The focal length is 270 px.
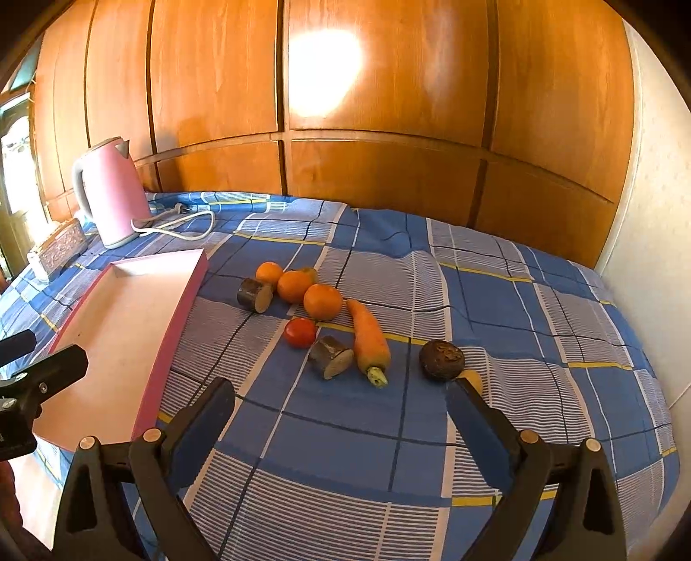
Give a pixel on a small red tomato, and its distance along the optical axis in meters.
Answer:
(300, 332), 0.245 meters

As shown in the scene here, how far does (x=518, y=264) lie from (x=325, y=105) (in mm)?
441

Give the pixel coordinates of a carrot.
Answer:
(368, 341)

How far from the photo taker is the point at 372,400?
0.681 feet

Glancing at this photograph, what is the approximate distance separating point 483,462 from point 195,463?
9.5cm

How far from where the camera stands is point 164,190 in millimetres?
556

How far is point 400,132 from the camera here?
1.312ft

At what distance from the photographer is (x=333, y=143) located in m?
0.44

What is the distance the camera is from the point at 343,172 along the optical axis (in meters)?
0.47

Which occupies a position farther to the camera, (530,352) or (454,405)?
(530,352)

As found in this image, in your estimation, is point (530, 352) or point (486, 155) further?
point (486, 155)

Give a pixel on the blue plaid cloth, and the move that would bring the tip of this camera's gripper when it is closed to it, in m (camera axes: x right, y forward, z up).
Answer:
[346,466], offset (0.004, 0.032, -0.080)

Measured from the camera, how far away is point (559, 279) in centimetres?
34.9

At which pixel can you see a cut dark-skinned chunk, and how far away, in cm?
(331, 357), 21.0 cm

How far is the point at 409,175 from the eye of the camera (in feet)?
1.48

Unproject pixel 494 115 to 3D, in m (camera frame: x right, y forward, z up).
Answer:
(0.278, 0.329, 0.333)

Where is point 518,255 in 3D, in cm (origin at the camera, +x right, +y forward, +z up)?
(31.5, 38.6, 8.0)

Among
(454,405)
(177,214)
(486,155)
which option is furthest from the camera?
(177,214)

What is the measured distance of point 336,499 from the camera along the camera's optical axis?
5.58 inches

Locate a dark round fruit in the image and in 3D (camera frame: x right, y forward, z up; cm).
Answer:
(442, 359), at (8.9, 21.7, -5.1)

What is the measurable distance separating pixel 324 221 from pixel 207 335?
0.877 ft

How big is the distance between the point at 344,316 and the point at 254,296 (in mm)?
99
